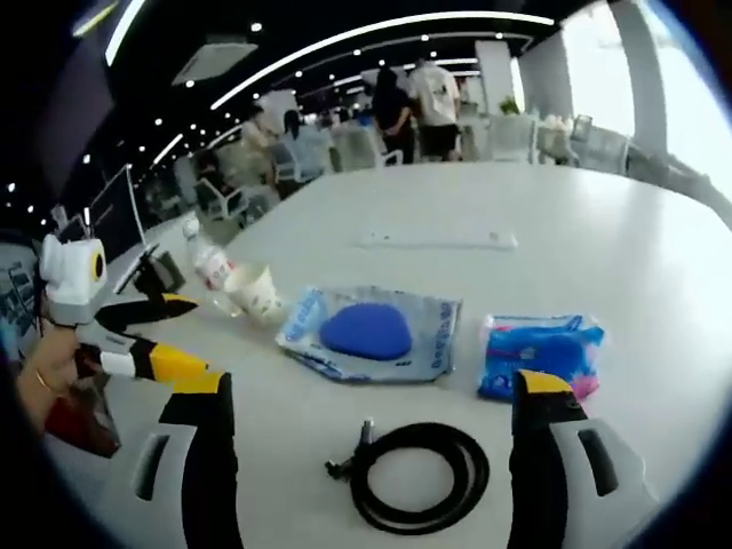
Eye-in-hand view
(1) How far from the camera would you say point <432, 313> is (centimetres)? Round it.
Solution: 27
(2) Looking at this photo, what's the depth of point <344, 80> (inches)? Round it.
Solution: 148
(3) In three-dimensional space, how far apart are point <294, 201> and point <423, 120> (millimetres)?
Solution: 1969
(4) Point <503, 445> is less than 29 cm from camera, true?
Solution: Yep
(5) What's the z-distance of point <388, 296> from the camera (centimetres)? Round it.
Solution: 30
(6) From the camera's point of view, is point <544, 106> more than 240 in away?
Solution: Nope
